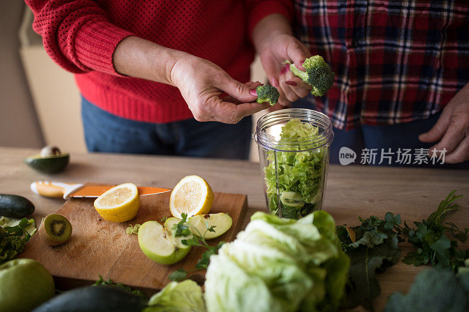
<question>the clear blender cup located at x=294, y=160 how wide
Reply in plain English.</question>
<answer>3.8 inches or so.</answer>
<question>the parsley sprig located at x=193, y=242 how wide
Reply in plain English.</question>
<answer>roughly 2.4 inches</answer>
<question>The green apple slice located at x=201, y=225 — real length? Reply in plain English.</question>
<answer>Approximately 3.7 inches.</answer>
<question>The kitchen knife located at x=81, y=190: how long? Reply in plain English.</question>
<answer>around 8.9 inches</answer>
